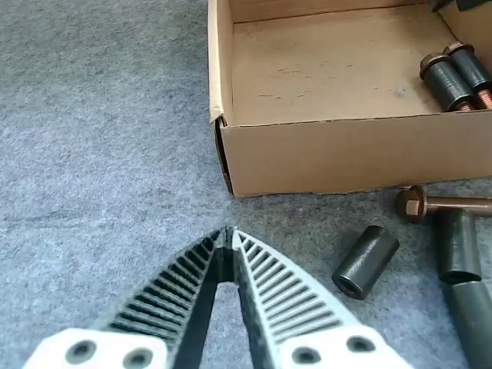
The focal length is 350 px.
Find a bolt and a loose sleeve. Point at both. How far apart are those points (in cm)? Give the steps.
Bolt: at (446, 203), depth ≈ 18.6 cm
Loose sleeve: at (367, 262), depth ≈ 16.7 cm
Offset in the image plane ≈ 5.6 cm
Depth offset = 18.6 - 16.7 = 1.9 cm
Straight-line distance = sqrt(offset in the image plane^2 + depth offset^2) = sqrt(5.6^2 + 1.9^2) = 5.9 cm
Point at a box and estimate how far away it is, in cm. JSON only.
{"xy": [330, 154], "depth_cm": 17.3}
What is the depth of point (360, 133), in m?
0.160
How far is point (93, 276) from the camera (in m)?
0.186
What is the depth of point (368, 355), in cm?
7.1
